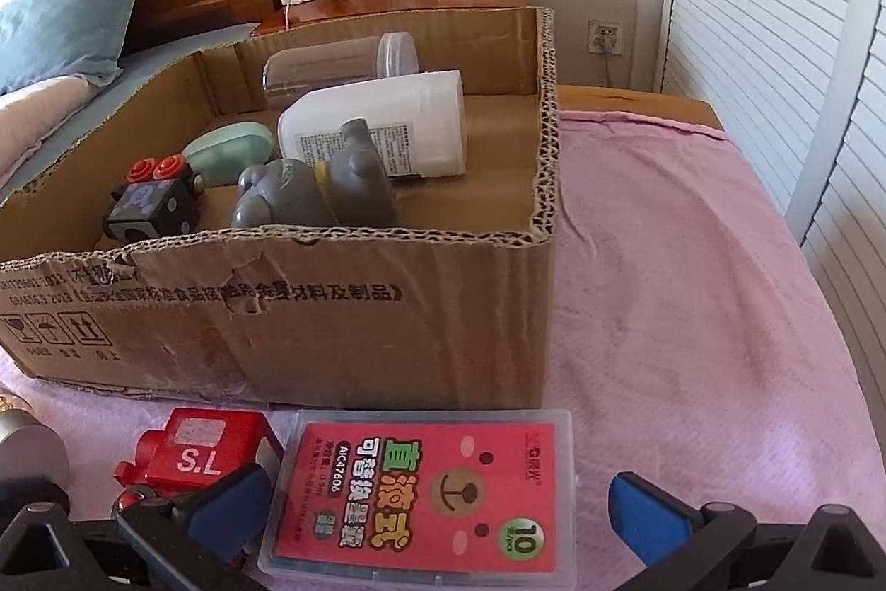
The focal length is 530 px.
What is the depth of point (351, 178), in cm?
18.8
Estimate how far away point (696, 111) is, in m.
0.320
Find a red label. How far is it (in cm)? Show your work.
Pixel: (374, 495)
Endpoints: (287, 497), (556, 497)
Apparent size = 556 - 287 = 269 px
Physical size ≈ 6.9 cm
Depth = focal length * physical size / apparent size = 530 * 6.9 / 269 = 13.6 cm
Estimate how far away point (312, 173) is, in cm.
19.2
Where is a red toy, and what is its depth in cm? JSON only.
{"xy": [201, 444], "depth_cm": 15.1}
